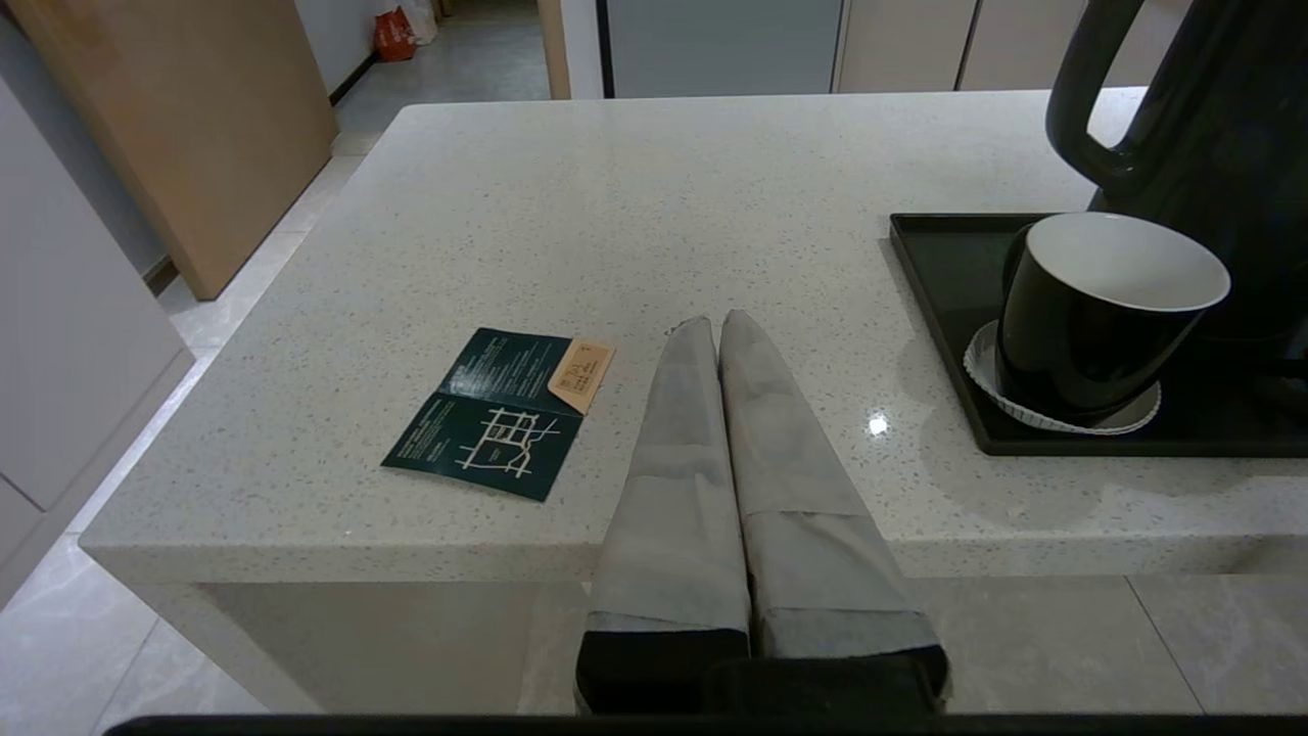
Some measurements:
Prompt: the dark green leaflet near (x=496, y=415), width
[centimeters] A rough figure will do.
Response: 9

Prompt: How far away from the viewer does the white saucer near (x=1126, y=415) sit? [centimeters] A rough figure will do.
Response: 36

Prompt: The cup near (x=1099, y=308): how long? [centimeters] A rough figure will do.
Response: 11

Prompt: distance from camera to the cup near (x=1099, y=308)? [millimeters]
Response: 307

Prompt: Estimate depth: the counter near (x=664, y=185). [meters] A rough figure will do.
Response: 0.60

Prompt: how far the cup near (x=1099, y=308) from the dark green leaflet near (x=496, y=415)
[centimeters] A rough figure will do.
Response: 32

